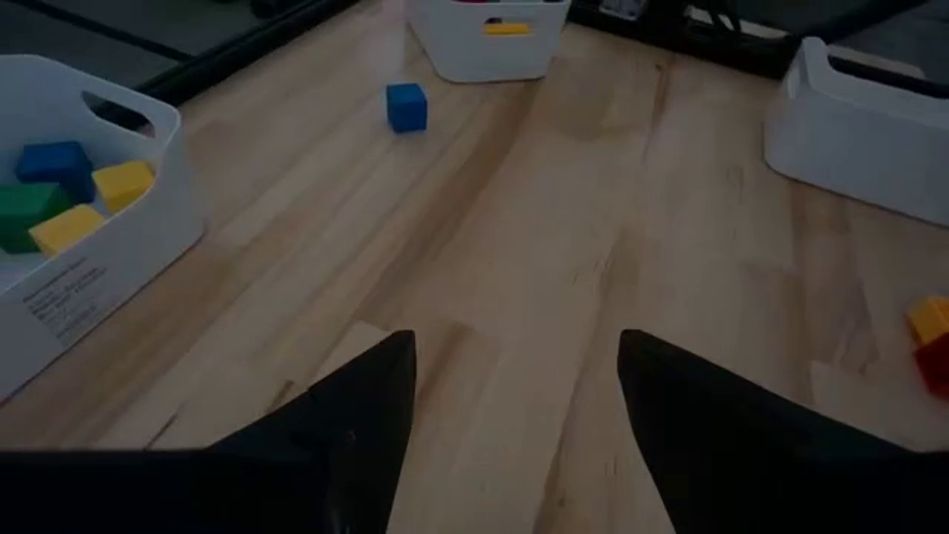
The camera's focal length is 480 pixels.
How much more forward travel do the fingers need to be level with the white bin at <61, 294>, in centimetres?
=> 12.0cm
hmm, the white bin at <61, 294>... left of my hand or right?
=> left
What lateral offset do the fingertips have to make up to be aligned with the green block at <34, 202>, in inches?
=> left by 10.4in
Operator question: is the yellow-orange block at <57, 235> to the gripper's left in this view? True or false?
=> true
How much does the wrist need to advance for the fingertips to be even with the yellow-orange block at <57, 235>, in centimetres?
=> 15.3cm
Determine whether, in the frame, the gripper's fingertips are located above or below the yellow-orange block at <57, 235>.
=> below
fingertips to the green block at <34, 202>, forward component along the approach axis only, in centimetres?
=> 17.1cm
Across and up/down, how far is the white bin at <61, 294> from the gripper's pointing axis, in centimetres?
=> left by 21.7cm, down by 3.5cm
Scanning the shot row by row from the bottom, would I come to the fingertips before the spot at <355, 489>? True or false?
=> false
